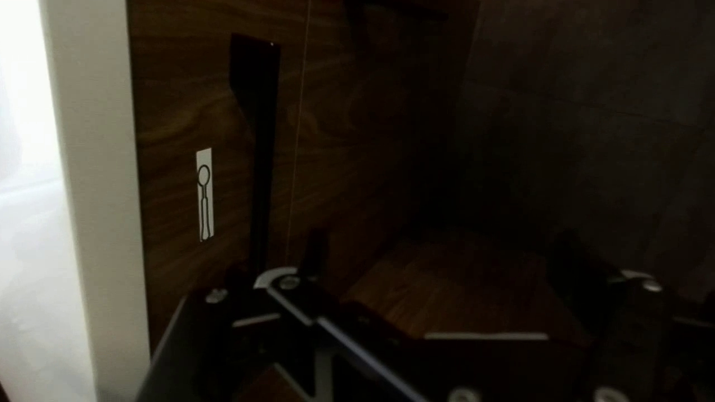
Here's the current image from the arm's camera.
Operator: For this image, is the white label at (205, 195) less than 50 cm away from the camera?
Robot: Yes.
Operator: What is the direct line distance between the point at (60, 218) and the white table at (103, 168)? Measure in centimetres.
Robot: ~3.3 cm.
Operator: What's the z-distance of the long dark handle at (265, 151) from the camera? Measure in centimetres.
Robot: ~28.6 cm.
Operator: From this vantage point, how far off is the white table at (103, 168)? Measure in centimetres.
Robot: ~21.5 cm.
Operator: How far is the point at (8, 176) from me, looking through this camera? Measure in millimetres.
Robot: ~227 mm.
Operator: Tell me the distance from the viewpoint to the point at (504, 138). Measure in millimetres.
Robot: ~916 mm.
